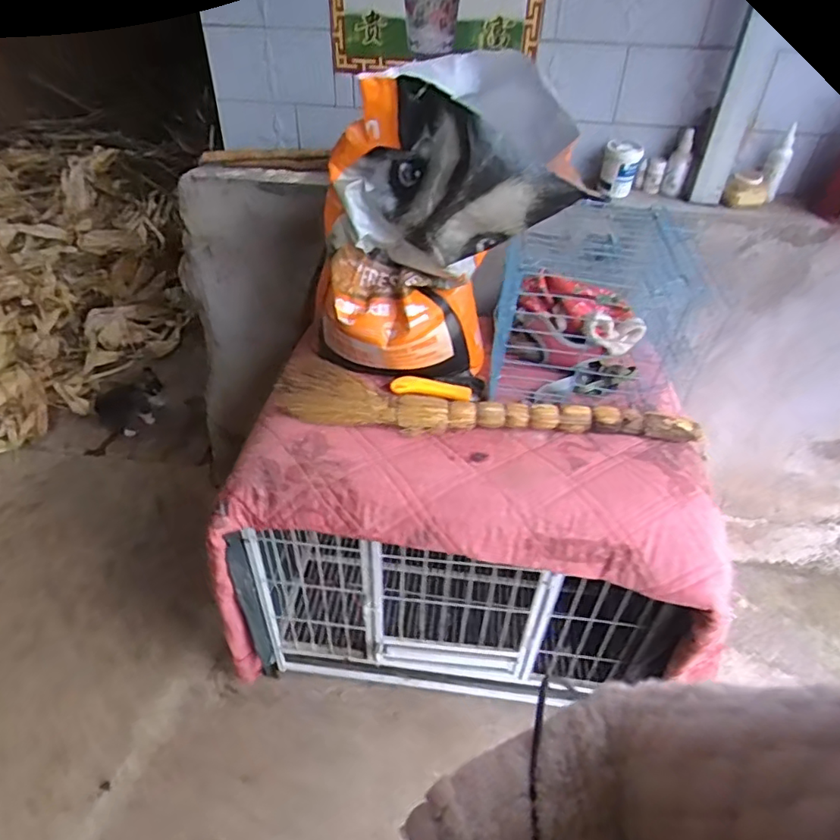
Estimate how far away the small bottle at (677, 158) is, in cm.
109.3
